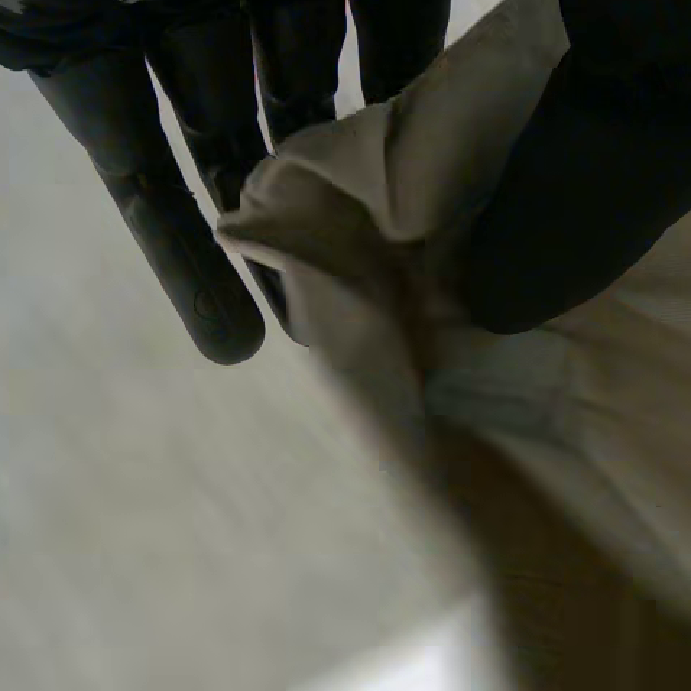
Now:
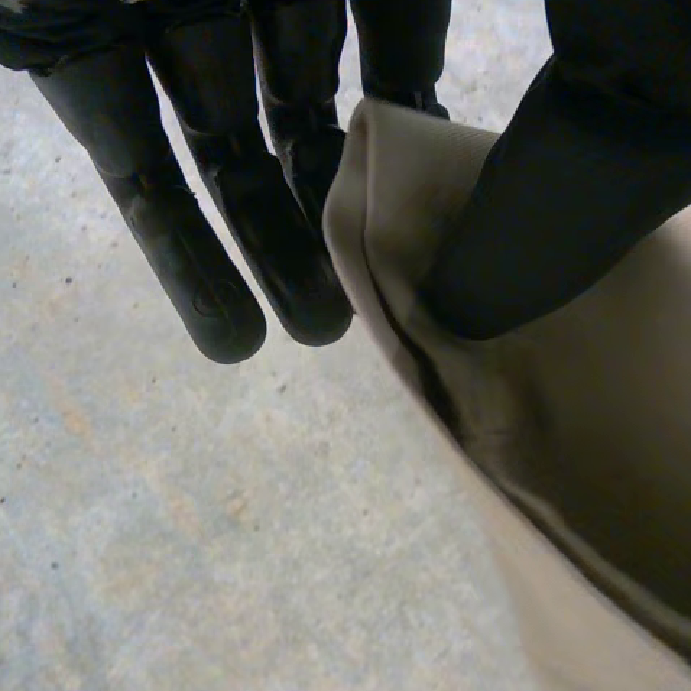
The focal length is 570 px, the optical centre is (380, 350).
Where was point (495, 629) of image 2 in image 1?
[369, 483]
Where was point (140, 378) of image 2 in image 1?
[32, 129]
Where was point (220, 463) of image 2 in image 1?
[109, 247]
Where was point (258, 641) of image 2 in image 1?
[116, 443]
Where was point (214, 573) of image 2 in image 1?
[80, 363]
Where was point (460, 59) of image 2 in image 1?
out of view
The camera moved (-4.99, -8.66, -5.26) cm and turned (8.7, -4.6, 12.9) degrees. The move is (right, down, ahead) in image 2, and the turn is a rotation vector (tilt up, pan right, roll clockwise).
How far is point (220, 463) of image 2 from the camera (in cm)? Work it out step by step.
In image 1: (109, 247)
Lens distortion: small
With the camera's turn undone = (109, 247) rotated by (-8.7, 4.6, -12.9) degrees = (159, 391)
Shift in y = 391 − 463 = -72 px
Pixels from centre = 391 − 350 = 41 px
Depth = (focal length × move down − pixels from centre × move ahead) / shift = (570 × (-8.66) − 41 × (-5.26)) / (-72) = (-4936.2 − (-215.66)) / (-72) = -4720.54 / (-72) = 65.6 cm
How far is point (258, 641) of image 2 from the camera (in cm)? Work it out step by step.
In image 1: (116, 443)
Lens distortion: small
With the camera's turn undone = (116, 443) rotated by (-8.7, 4.6, -12.9) degrees = (196, 583)
Shift in x = 196 − 258 = -62 px
Pixels from centre = 196 − 380 = -184 px
Depth = (focal length × move right − pixels from centre × move ahead) / shift = (570 × (-4.99) − (-184) × (-5.26)) / (-62) = (-2844.3 − 967.84) / (-62) = -3812.14 / (-62) = 61.5 cm
